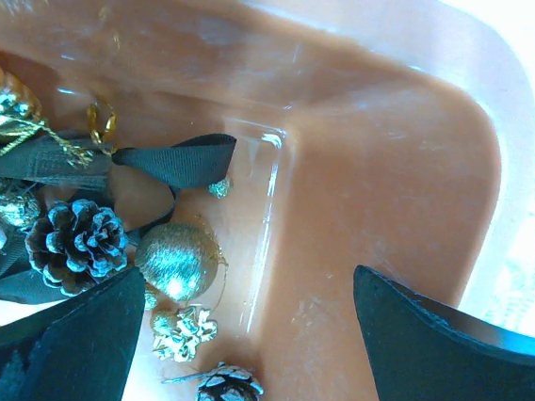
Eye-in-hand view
Q1. If the image were mirrored left-to-right, which side would the gold ball be on relative to the frosted pinecone, left or right?
A1. Left

Q2. Horizontally in the camera view, the space between the gold ball and the frosted pinecone lies on which side of the gold ball, right or left?
A2. Left

